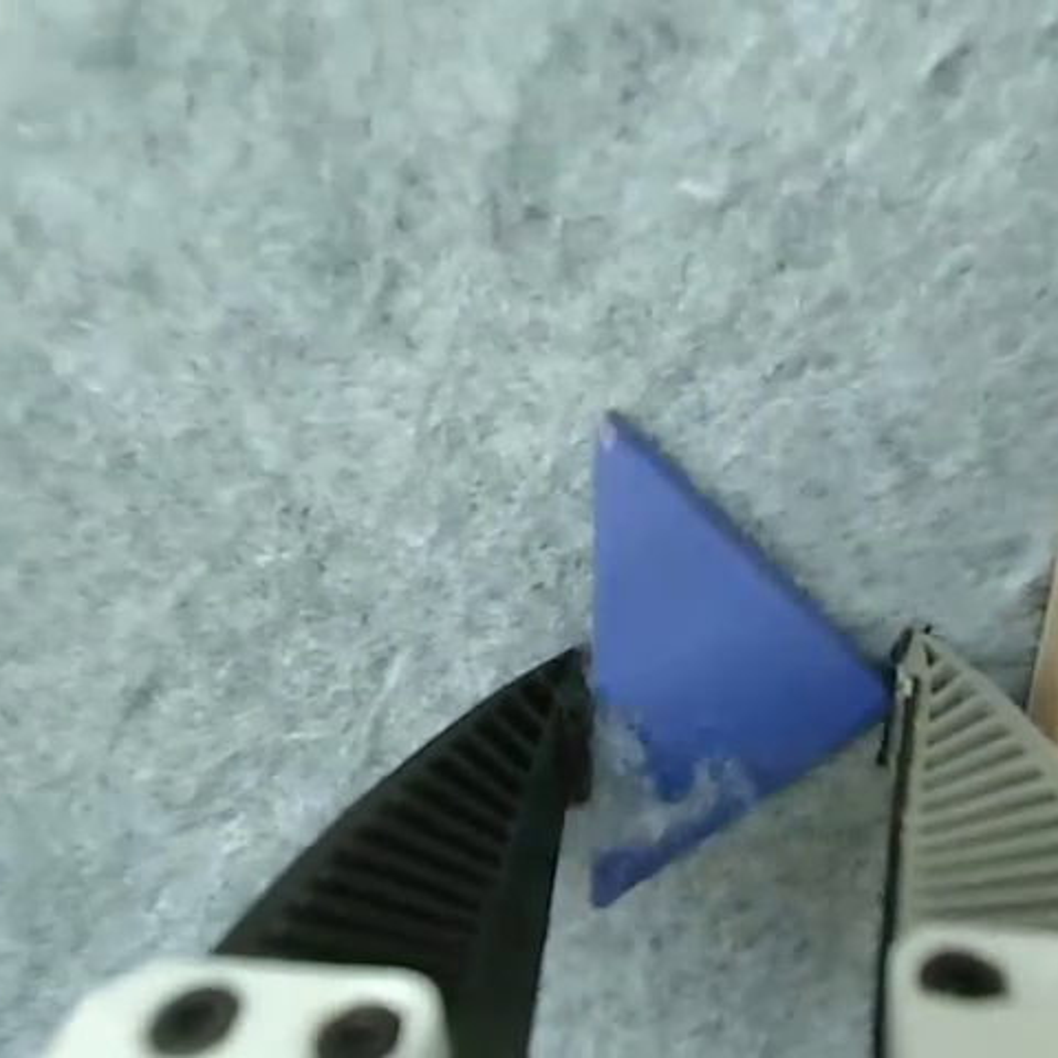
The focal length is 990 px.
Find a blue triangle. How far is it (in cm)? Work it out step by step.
Pixel: (730, 688)
Endpoints: (594, 660), (867, 660)
Size in pixels = 867 - 594 = 273 px
Physical size ≈ 3.2 cm
Depth = focal length × physical size / size in pixels = 990 × 3.2 / 273 = 11.6 cm
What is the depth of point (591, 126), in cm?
9.0
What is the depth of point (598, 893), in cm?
13.3
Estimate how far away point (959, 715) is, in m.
0.105
